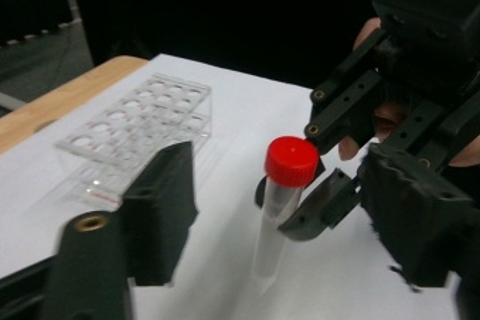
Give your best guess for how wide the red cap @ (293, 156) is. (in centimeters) Approximately 2.2 cm.
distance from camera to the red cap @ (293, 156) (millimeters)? Approximately 133 mm.
